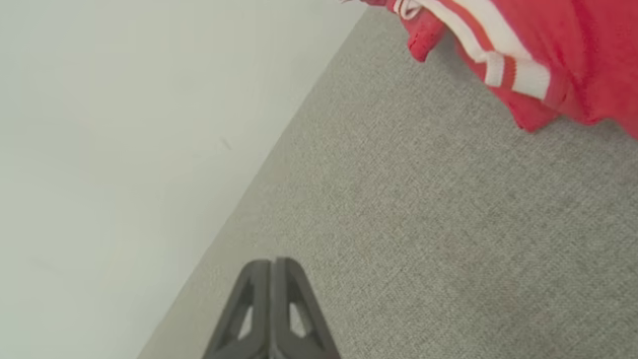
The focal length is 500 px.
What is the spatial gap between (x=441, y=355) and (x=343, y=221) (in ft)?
0.455

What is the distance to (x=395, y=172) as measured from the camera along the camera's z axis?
0.305 metres

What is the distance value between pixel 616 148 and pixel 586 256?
0.138 ft

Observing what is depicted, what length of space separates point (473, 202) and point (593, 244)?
2.55 inches

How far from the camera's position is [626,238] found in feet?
0.547

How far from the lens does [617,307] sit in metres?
0.157

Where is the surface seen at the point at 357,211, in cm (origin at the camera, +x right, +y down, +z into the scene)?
(2.4, 2.0, 32.0)

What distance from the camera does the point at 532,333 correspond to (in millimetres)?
175

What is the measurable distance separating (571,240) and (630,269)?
24mm

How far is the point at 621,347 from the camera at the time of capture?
150mm

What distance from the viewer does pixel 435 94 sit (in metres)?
0.312

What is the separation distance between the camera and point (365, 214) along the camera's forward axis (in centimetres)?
31.0

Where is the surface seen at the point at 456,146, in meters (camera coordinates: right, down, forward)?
(0.070, -0.016, 0.267)

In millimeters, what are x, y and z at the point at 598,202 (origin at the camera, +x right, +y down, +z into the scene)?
(98, 8, 181)

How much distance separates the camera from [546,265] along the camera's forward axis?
0.606 ft

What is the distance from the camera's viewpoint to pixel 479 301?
20.0 cm
